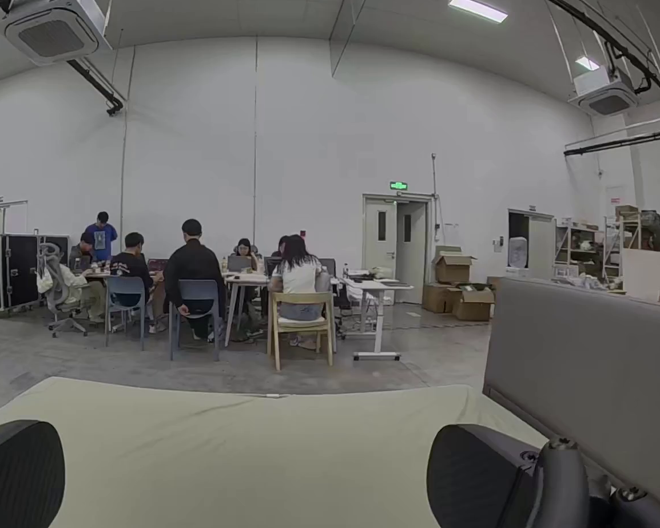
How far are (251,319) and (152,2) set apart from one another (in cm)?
578.3

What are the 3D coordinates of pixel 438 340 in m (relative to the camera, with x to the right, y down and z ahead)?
(1.459, 0.981, 4.138)

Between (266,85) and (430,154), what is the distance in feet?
11.82

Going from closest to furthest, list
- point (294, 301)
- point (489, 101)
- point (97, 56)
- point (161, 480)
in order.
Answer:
point (161, 480), point (294, 301), point (97, 56), point (489, 101)

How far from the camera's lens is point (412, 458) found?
87.6 cm

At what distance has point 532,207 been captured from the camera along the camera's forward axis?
728.3 cm

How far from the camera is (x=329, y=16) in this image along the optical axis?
16.880 feet

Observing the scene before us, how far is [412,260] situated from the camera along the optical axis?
687.0 centimetres

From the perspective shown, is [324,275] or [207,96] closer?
[324,275]

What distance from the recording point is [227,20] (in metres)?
4.90

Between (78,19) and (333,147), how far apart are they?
4.82m

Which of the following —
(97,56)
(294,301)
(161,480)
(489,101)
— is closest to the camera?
(161,480)

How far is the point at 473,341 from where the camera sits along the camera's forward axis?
13.365 ft

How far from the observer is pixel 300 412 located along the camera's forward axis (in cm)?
114.3

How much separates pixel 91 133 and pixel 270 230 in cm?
421.2

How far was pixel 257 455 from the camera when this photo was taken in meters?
0.85

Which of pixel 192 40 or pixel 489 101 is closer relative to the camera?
pixel 192 40

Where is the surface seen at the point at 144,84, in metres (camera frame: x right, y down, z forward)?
(-3.505, -3.708, 5.133)

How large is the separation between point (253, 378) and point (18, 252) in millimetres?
4307

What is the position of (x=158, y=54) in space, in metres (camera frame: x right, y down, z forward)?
(-3.254, -4.441, 5.151)

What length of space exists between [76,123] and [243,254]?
4705mm

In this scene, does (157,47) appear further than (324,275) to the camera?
Yes

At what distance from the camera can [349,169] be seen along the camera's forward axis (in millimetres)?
6136
